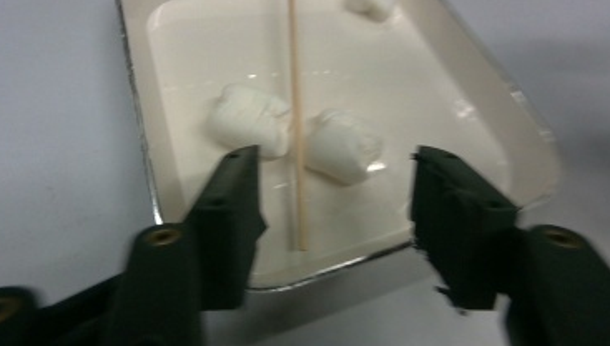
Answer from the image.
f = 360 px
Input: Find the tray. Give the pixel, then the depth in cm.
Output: [138, 120], 10.9 cm
